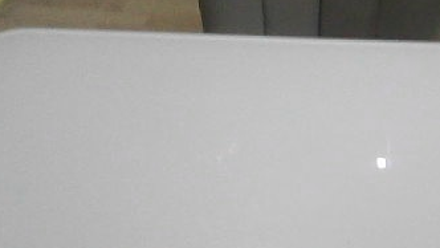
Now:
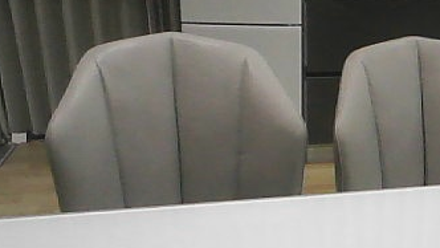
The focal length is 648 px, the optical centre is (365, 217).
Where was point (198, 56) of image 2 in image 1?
out of view
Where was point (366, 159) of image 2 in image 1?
out of view
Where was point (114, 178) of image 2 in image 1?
out of view
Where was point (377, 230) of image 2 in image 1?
out of view
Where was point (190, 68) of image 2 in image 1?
out of view
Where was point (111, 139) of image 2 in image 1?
out of view
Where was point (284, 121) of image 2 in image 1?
out of view
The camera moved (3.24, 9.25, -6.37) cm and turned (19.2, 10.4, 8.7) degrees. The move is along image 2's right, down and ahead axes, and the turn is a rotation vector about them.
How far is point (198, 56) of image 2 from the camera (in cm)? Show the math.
Match in image 1: out of view, so can't triangulate
Estimated depth ≈ 126.5 cm
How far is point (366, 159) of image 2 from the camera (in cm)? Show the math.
Match in image 1: out of view, so can't triangulate
Estimated depth ≈ 129.5 cm
